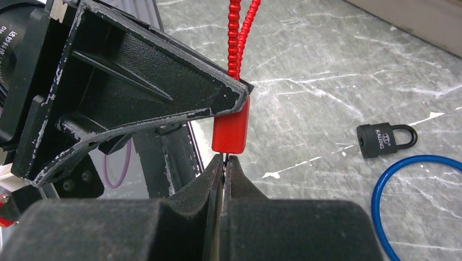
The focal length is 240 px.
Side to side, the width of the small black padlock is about 5.1 cm.
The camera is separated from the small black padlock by 38.8 cm.
